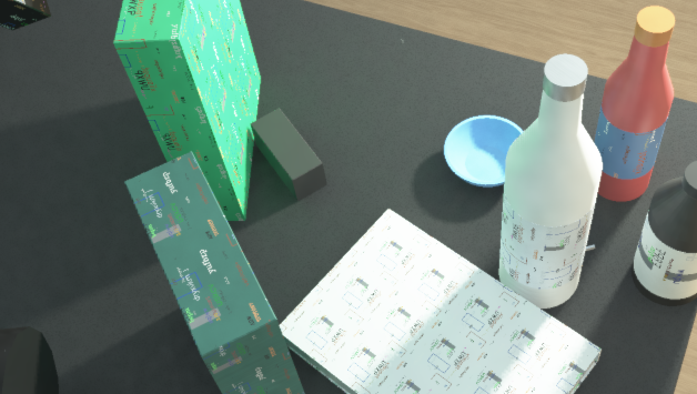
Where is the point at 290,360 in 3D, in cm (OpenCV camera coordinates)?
(-4.5, 12.7, 74.0)

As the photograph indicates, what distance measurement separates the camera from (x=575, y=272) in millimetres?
862

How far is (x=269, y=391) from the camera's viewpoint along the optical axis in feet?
2.51

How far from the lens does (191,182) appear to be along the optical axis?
0.75 metres

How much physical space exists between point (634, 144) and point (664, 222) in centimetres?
10.2

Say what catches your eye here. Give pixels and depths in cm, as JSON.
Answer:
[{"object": "box", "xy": [191, 50], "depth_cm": 79.1}, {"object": "bottle", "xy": [636, 109], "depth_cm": 83.5}, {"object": "bowl", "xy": [481, 149], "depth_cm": 100.1}]

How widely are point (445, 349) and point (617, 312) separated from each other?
0.554 ft

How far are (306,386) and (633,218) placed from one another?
0.36 meters

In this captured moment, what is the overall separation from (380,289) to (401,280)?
2.2 cm

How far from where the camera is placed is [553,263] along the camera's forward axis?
0.83m

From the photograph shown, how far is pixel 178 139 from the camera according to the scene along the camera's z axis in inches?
34.20

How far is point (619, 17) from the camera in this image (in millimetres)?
1959

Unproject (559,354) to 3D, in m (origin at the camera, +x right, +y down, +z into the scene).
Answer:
(0.187, 0.140, 0.845)

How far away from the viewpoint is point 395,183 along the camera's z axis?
99.3 centimetres

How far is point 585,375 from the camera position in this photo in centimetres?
85.9
